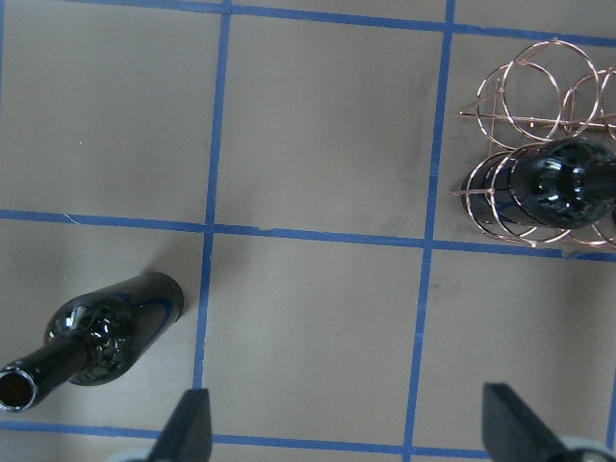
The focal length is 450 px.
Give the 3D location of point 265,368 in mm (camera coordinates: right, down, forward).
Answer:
(-51, 155, 507)

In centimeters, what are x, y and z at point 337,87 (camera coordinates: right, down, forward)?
(3.0, -15.8, 49.2)

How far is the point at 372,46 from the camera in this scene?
49.0 cm

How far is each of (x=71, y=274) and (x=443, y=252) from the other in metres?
0.416

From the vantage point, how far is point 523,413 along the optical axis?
123 mm

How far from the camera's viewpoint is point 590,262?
0.509m

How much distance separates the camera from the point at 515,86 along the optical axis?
1.627ft

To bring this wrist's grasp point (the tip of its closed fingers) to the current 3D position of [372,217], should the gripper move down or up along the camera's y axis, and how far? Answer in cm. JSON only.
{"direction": "up", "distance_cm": 7.3}

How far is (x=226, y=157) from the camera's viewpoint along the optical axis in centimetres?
49.3

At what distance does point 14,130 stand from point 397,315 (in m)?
0.470

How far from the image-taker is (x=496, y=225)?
502 millimetres

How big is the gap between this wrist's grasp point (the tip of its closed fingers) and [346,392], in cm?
37.4

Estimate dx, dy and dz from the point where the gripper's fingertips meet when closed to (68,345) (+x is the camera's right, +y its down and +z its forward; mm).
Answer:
(-175, 20, 142)

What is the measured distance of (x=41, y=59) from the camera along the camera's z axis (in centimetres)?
48.3

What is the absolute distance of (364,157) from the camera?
19.55 inches

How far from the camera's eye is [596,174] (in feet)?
0.999

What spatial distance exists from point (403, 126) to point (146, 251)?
1.040 ft

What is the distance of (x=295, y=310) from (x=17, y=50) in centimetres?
41.5

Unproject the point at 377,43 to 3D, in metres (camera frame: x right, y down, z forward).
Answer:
(0.074, -0.205, 0.490)

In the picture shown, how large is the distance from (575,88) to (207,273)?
45.8 cm

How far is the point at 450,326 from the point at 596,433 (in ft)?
0.714

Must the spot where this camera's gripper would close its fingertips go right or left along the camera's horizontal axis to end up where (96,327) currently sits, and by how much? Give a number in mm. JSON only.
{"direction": "left", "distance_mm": 171}
